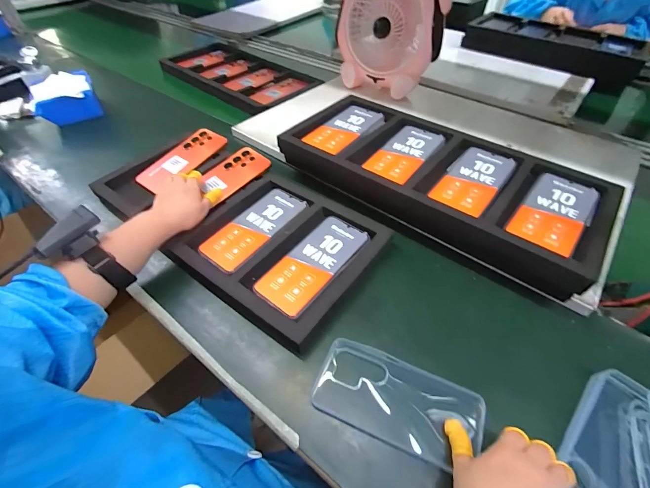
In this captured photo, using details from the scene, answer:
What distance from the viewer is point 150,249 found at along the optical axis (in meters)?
0.443

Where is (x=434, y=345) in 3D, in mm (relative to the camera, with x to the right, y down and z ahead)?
(132, 122, 387)

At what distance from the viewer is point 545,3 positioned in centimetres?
116.3

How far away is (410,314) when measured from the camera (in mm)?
418

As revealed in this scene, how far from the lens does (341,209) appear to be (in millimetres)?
511

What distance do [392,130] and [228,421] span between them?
55.9 cm

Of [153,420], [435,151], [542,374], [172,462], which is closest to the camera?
[172,462]

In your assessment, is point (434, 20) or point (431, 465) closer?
point (431, 465)

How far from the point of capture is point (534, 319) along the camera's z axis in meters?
0.402

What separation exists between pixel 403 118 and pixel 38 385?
609mm

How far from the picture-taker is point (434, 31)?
2.282 ft

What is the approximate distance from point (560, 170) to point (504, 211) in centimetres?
15.4

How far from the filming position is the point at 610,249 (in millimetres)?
467

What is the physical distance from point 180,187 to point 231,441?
1.241 feet

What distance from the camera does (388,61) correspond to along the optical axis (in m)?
0.759

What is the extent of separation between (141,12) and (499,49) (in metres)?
1.486

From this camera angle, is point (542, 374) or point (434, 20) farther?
point (434, 20)

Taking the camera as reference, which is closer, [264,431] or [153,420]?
[153,420]

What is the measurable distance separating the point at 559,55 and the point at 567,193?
0.728 m

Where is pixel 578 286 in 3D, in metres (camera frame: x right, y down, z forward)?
(0.291, 0.049, 0.370)

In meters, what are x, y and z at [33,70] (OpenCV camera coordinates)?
(-0.686, -0.408, 0.759)

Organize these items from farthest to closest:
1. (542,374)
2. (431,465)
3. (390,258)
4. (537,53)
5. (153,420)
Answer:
(537,53) > (390,258) > (542,374) > (431,465) > (153,420)

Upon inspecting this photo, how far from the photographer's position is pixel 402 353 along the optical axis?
37.7cm
